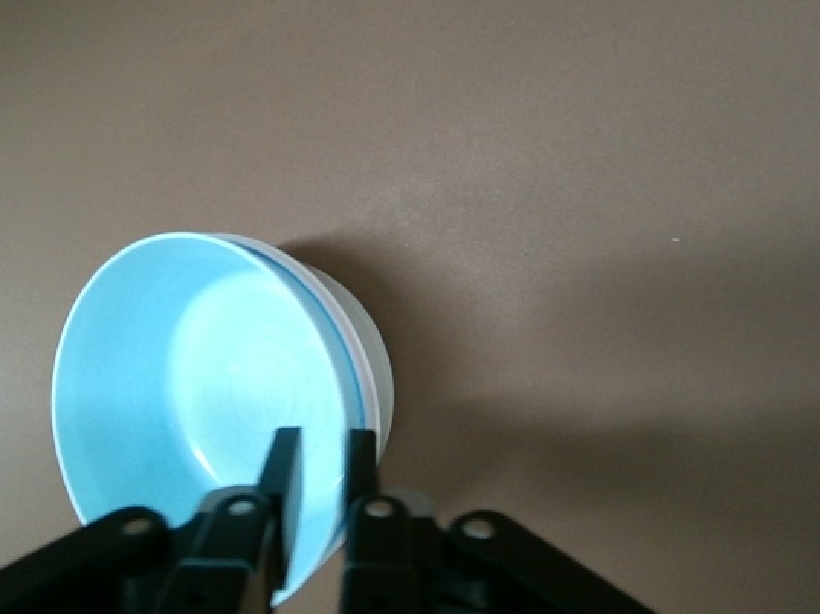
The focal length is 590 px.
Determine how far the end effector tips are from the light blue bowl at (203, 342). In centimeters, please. about 9.8 cm
